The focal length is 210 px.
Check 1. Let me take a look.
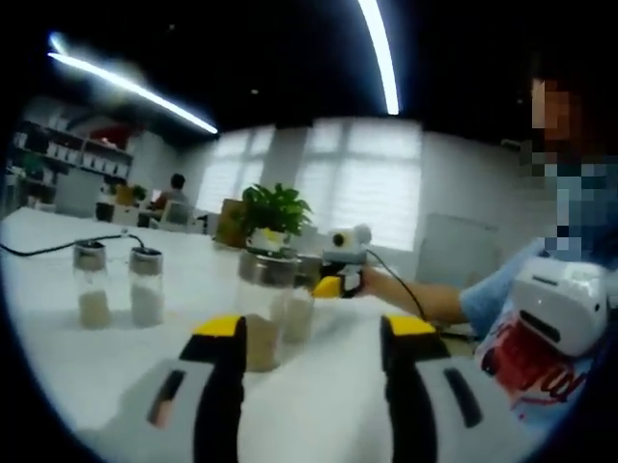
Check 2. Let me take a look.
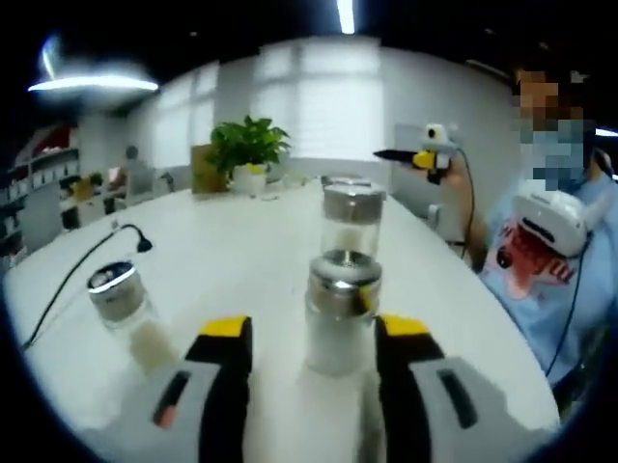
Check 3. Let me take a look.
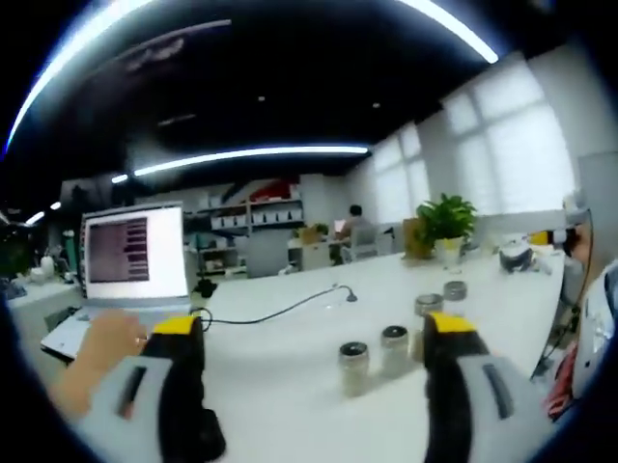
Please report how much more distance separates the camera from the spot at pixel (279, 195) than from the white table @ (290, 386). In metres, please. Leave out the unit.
5.11

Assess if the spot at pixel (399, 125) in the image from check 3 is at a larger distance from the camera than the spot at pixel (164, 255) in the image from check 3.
yes

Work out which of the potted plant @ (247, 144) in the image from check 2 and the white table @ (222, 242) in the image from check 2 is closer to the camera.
white table

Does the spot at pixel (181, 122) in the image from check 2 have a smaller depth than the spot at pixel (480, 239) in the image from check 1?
no

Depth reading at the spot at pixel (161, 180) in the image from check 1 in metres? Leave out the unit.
3.90

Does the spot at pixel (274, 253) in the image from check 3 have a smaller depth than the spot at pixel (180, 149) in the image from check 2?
yes

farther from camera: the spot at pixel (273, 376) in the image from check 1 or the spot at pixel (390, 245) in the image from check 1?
spot at pixel (390, 245) in the image from check 1

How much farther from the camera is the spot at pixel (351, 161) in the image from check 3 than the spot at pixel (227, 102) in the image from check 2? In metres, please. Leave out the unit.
3.17

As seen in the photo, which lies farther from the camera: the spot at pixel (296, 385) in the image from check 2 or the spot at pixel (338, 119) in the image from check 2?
spot at pixel (338, 119) in the image from check 2

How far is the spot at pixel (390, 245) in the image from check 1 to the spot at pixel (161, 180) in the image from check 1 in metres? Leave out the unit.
5.22

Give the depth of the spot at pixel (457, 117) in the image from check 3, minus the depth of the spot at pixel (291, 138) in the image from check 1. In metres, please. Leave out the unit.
-1.04

